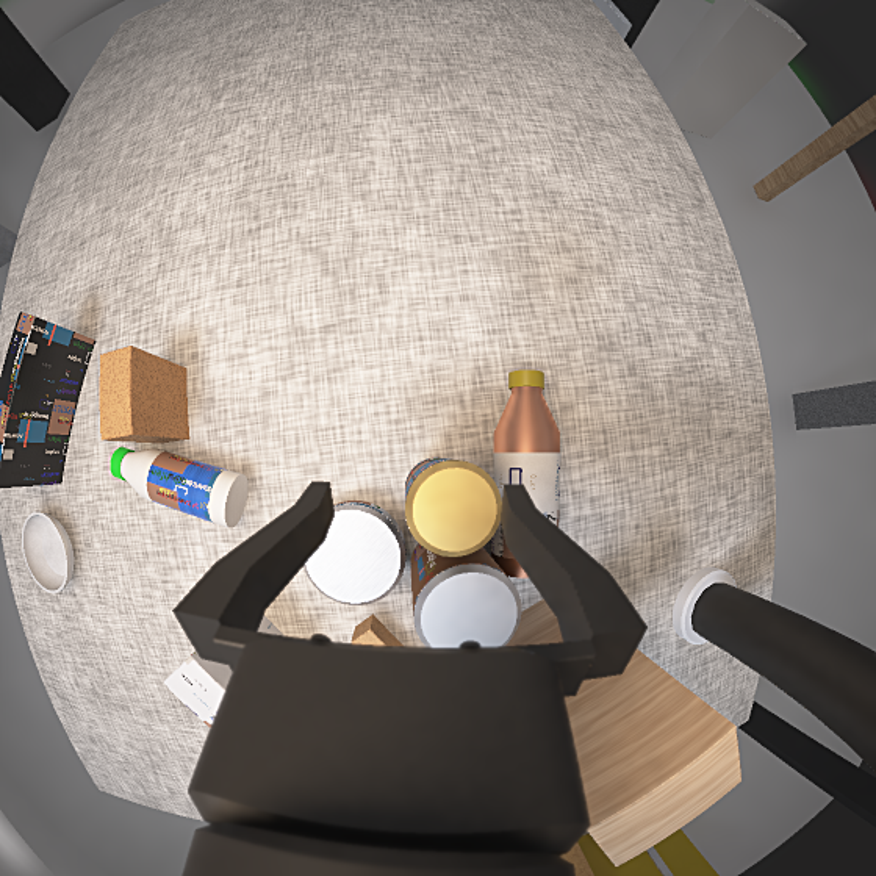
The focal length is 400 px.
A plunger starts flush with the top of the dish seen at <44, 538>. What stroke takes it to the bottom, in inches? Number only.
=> 1
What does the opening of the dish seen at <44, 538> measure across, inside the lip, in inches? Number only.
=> 3
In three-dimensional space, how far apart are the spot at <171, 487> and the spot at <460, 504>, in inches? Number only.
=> 9
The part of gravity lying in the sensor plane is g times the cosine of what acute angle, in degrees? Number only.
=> 85
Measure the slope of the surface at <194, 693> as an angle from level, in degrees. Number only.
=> 0
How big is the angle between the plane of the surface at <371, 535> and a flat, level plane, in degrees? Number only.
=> 0
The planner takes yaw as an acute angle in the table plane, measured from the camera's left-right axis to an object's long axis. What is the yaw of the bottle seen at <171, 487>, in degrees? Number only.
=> 13
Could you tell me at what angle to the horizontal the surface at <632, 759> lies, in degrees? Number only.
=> 90
